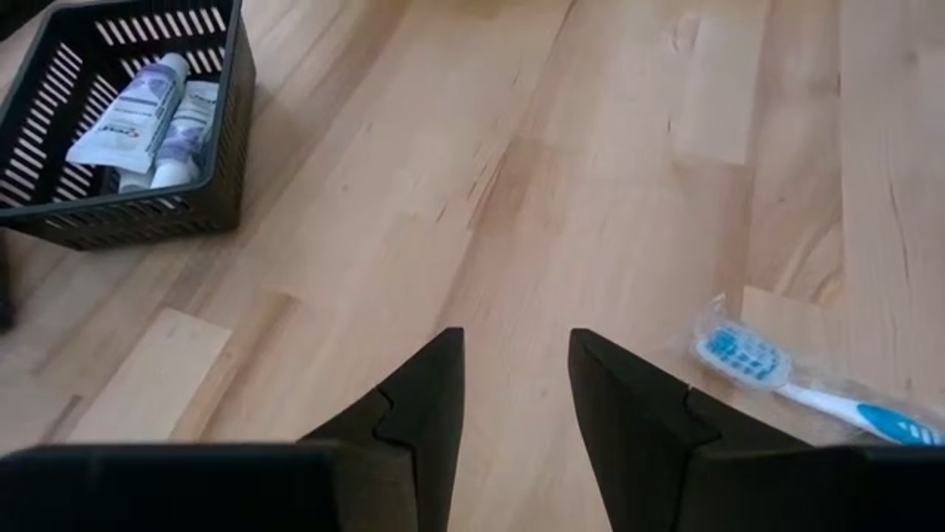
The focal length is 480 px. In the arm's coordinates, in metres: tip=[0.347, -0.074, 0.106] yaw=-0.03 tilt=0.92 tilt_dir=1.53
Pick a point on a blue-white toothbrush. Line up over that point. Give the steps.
Blue-white toothbrush: pixel (733, 349)
Where the gripper would land: (499, 457)
Gap right in the picture ≈ 0.101 m
Gap up in the picture ≈ 0.039 m
Picture right, in the arm's axes = (cos(yaw), sin(yaw)) = (cos(-0.03), sin(-0.03)) = (1.000, -0.030)
Picture up, in the arm's axes = (-sin(yaw), cos(yaw)) = (0.030, 1.000)
Move = gap right · picture right + gap up · picture up = 0.101 · (1.000, -0.030) + 0.039 · (0.030, 1.000) = (0.102, 0.036) m
New position = tip + move = (0.347, -0.074) + (0.102, 0.036) = (0.449, -0.038) m
Length of the move = √(0.102² + 0.036²) = 0.108 m
Lined up before moving (within 0.02 m)? 0.108 ≥ 0.02, so no
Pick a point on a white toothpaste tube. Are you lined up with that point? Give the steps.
White toothpaste tube: pixel (120, 142)
Where the gripper would land: (499, 457)
Gap right in the picture ≈ -0.199 m
Gap up in the picture ≈ 0.150 m
Picture right, in the arm's axes = (cos(yaw), sin(yaw)) = (cos(-0.03), sin(-0.03)) = (1.000, -0.030)
Picture up, in the arm's axes = (-sin(yaw), cos(yaw)) = (0.030, 1.000)
Move = gap right · picture right + gap up · picture up = -0.199 · (1.000, -0.030) + 0.150 · (0.030, 1.000) = (-0.195, 0.156) m
New position = tip + move = (0.347, -0.074) + (-0.195, 0.156) = (0.152, 0.082) m
Length of the move = √((-0.195)² + 0.156²) = 0.250 m
Lined up (within 0.02 m)? 0.250 ≥ 0.02, so no
